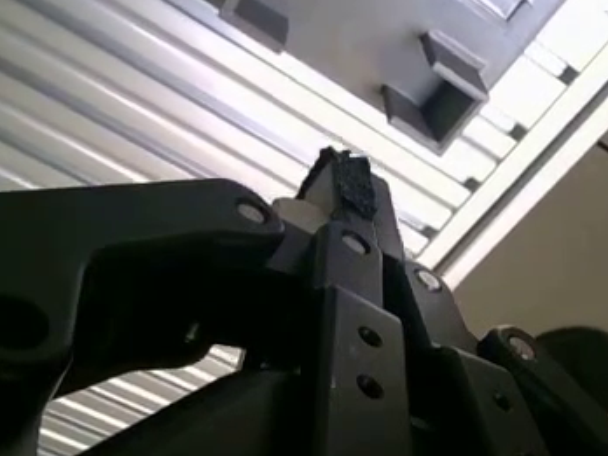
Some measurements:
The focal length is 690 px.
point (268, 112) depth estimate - 37.4 centimetres
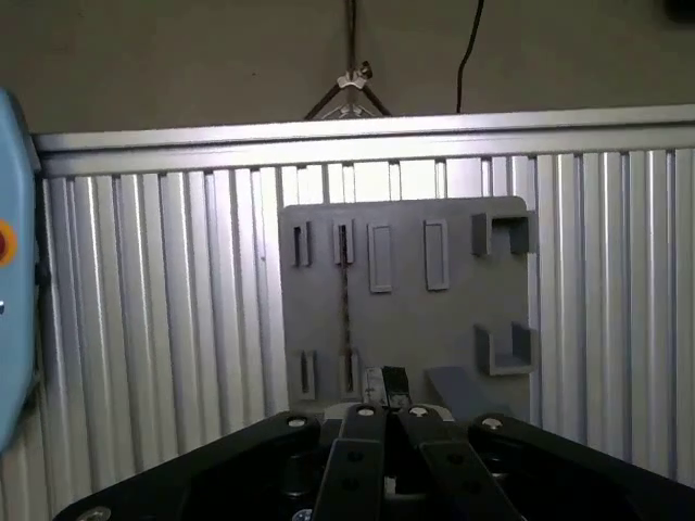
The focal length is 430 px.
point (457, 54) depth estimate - 110.8 centimetres
